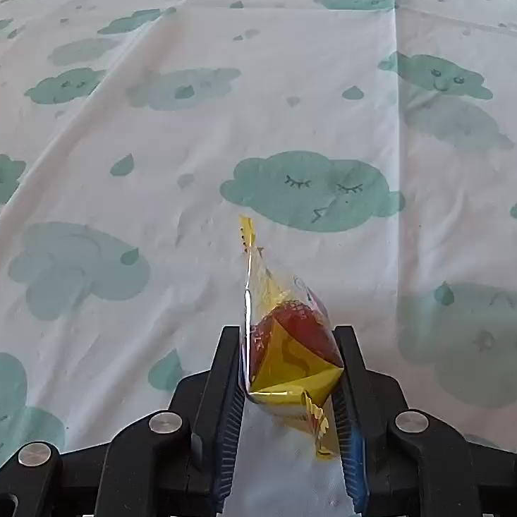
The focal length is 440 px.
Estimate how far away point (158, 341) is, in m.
0.136
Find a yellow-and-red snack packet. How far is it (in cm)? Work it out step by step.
Location: (289, 353)
Opposite edges: (242, 337), (332, 337)
Apparent span = 332 - 242 = 90 px
True span ≈ 2.2 cm
Depth = focal length · true span / apparent span = 440 · 2.2 / 90 = 10.8 cm
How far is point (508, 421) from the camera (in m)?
0.110
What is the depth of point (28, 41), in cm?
32.2
